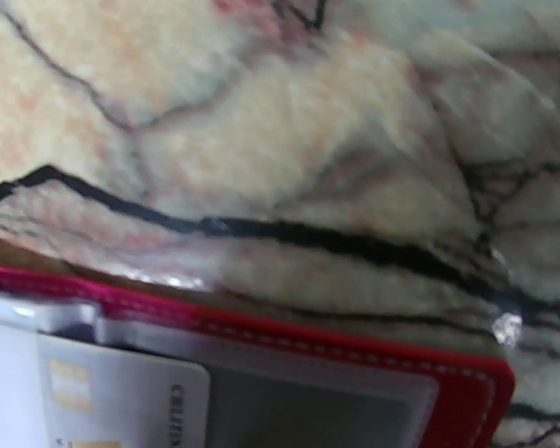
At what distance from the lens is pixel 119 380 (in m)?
0.08

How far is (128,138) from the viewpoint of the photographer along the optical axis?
0.08 meters

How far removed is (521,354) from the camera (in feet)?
0.24

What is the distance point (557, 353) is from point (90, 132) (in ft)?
0.30

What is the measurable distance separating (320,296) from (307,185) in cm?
1.8

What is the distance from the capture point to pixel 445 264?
7.2 centimetres

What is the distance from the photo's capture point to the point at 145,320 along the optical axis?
3.18 inches

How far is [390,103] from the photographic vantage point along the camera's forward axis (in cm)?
6.7

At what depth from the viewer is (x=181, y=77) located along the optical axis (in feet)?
0.23

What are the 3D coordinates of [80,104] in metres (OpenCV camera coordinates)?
(-0.033, -0.021, 0.076)

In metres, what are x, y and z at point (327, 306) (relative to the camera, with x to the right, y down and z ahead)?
(0.008, 0.013, 0.078)

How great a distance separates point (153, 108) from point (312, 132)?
0.084 feet

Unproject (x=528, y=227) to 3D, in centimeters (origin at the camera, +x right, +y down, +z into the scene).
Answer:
(4.0, 0.0, 6.8)

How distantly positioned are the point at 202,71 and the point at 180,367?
0.05 meters

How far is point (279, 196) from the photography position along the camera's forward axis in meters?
0.07

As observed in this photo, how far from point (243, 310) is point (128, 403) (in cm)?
2.9

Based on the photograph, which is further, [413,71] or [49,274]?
[49,274]

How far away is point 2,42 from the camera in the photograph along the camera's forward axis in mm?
75

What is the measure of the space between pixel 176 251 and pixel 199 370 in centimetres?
2.1
